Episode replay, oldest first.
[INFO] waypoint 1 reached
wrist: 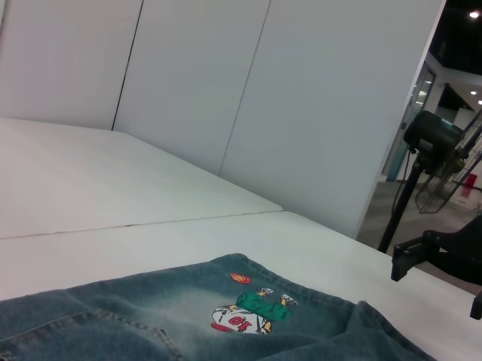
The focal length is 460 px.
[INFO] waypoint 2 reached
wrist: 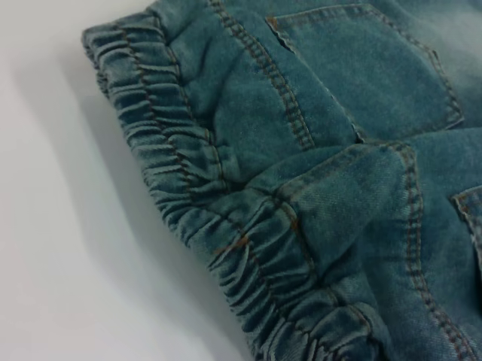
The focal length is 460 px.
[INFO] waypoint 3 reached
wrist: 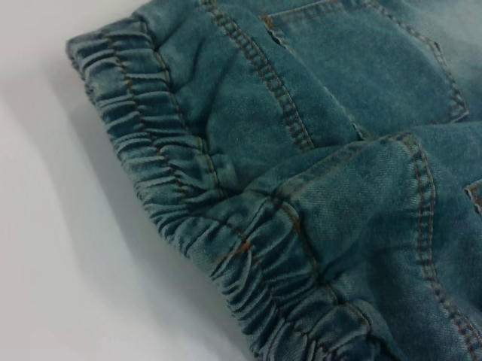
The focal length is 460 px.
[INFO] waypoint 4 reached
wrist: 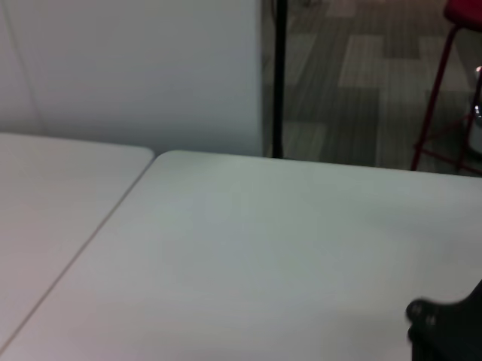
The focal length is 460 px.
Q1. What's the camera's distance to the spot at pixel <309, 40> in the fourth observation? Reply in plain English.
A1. It's about 3114 mm away.

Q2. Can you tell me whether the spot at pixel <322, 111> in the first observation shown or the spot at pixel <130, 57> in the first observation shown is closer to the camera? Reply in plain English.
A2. I'd say the spot at pixel <322, 111> in the first observation shown.

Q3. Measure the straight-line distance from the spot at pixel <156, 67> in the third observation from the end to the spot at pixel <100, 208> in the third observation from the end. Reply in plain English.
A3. They're about 79 mm apart.

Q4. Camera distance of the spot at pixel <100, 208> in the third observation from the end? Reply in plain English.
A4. 216 mm or so.

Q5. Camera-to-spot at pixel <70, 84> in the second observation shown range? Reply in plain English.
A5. 242 mm from the camera.

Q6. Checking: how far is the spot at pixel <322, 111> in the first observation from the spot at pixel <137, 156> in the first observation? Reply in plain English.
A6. Best guess: 454 mm.

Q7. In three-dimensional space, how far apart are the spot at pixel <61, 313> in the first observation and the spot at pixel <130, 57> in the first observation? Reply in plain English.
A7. Close to 1055 mm.

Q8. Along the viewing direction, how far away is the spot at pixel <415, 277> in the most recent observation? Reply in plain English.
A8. I'd estimate 474 mm.

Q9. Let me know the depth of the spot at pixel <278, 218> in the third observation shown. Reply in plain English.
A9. I'd say 202 mm.

